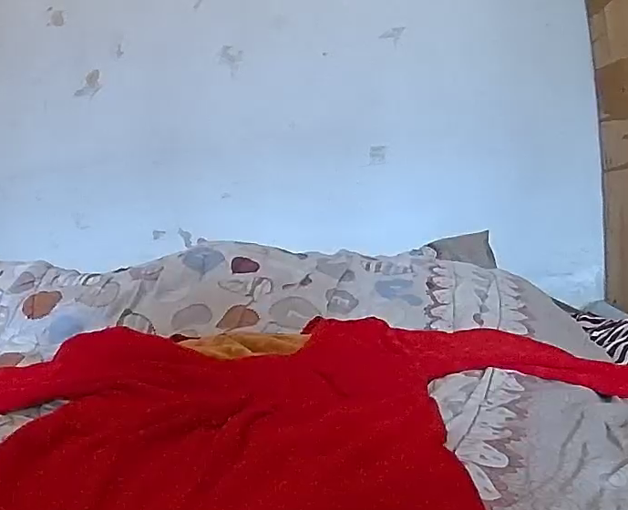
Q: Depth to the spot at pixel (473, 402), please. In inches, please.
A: 20.9 in
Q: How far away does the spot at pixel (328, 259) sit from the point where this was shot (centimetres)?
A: 104.4 cm
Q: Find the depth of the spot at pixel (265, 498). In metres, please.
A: 0.355 m
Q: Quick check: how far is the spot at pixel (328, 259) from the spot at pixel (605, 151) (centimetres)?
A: 100.3 cm
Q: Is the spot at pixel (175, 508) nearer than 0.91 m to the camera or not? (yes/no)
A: yes
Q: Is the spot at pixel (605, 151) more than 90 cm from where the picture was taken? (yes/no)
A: yes
